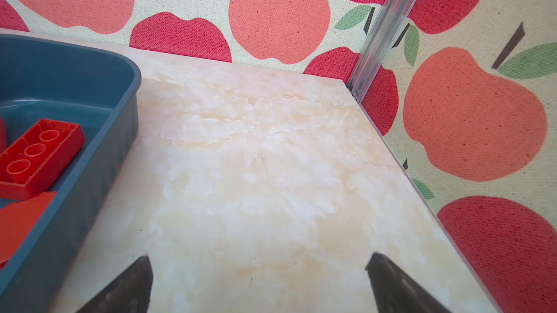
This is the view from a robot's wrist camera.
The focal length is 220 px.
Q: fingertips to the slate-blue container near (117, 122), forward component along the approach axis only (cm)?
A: 9.1 centimeters
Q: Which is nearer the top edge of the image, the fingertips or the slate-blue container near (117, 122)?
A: the slate-blue container near (117, 122)
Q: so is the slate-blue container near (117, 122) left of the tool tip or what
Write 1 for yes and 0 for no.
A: 1
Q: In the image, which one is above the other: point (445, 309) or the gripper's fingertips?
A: the gripper's fingertips
